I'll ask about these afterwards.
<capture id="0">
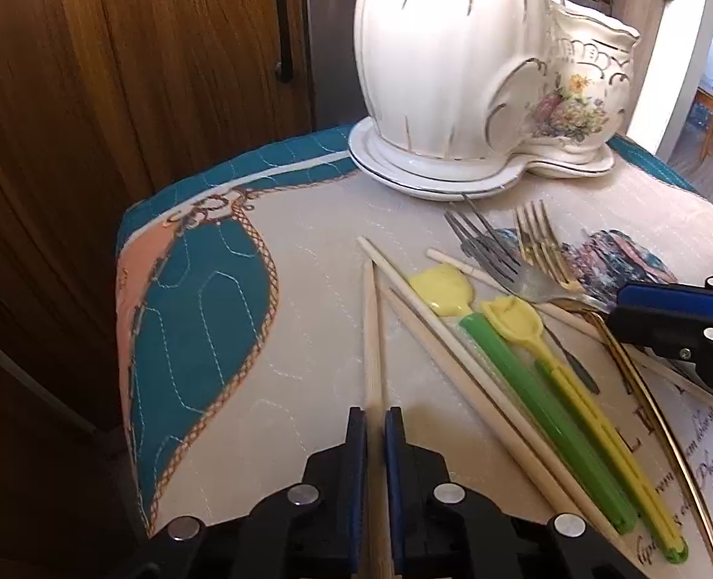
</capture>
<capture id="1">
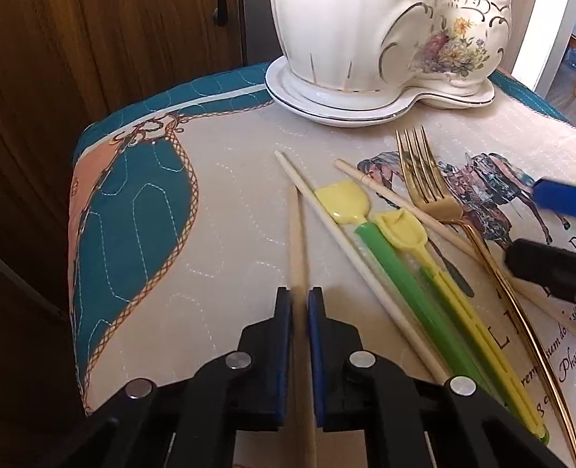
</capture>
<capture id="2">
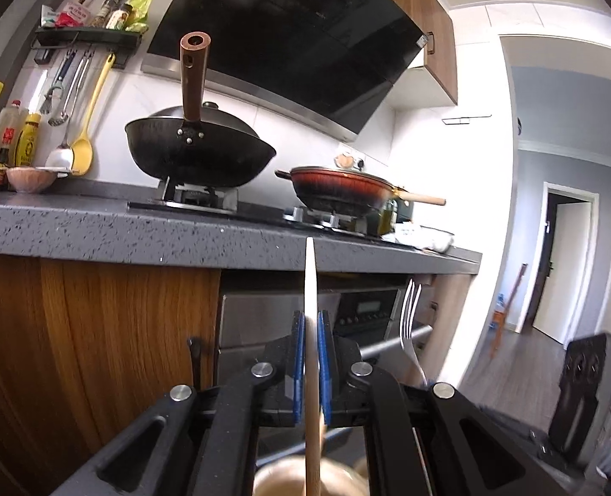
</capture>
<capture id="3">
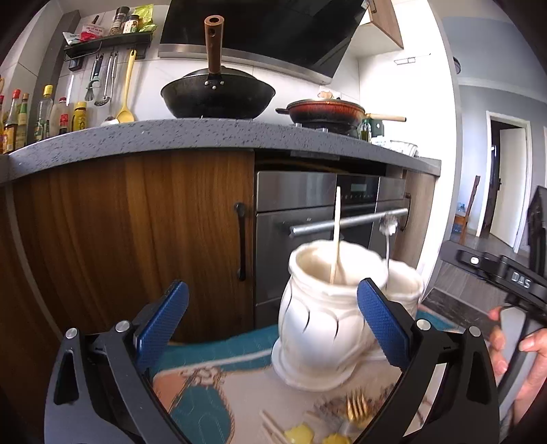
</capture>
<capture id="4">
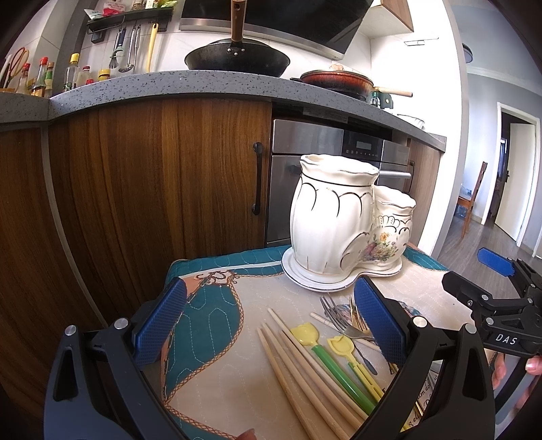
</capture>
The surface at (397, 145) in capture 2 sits 1274mm from the camera.
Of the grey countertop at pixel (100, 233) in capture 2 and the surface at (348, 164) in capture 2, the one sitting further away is the surface at (348, 164) in capture 2.
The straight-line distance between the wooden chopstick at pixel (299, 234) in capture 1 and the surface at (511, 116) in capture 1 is 224mm.
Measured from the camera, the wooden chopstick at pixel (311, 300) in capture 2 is 130mm away.
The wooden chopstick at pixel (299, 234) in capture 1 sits 148mm from the camera.
